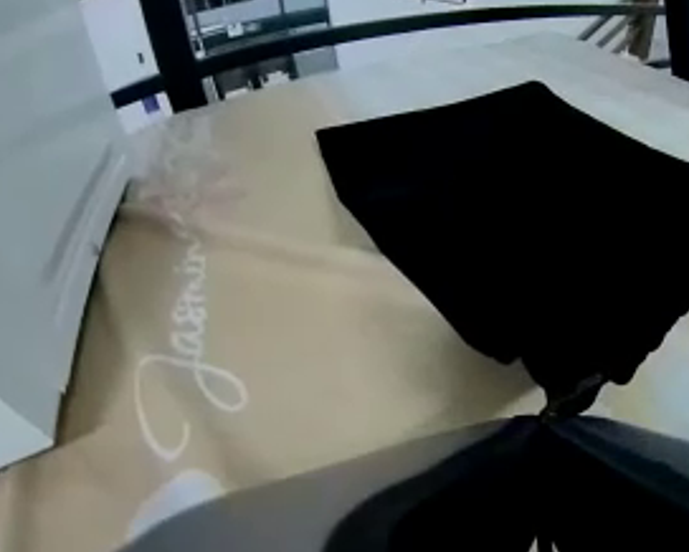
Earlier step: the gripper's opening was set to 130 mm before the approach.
Query: Which lies at a shorter distance from the camera: the bag seen at [533, 221] or the surface at [254, 11]? Reply in plain English.
Result: The bag seen at [533, 221] is nearer.
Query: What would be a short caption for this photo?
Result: Gripper at a black fabric item on a tan cloth
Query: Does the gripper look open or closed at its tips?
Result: closed at the tips
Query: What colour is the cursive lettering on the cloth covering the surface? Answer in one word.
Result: White
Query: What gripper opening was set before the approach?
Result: The gripper's opening was set to 130 mm.
